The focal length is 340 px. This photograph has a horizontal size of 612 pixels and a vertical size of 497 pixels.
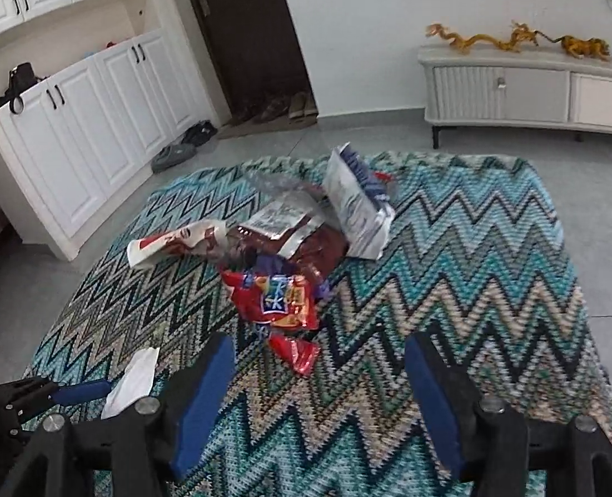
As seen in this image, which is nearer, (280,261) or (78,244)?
(280,261)

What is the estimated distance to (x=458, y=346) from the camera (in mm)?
222

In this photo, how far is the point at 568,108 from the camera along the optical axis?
3.269 ft

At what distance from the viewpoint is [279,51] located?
210.7 centimetres

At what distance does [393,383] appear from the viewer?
8.59 inches

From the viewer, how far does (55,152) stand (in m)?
1.41

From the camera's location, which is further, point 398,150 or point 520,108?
point 398,150

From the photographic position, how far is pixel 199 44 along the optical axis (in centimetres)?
215.9

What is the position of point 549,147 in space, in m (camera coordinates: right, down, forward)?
(1.060, -0.447, 1.169)

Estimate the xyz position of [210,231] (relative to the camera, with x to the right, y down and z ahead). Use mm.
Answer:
(-105, -19, 365)

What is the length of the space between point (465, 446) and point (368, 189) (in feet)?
0.85

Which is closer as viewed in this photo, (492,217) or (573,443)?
(573,443)

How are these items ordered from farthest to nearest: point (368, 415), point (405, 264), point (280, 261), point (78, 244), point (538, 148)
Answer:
point (78, 244) > point (538, 148) > point (405, 264) > point (280, 261) > point (368, 415)

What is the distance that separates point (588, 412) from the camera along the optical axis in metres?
0.14

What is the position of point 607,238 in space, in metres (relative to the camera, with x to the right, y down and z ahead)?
(0.927, -0.032, 0.745)

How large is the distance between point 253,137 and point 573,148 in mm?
1822

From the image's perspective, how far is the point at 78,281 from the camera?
55.43 inches

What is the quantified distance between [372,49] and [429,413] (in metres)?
1.66

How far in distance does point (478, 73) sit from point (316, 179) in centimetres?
107.6

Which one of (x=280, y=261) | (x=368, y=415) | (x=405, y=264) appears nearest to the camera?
(x=368, y=415)

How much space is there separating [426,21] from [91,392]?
64.68 inches

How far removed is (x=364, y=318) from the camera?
0.27 meters

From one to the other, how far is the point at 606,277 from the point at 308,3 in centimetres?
164.4
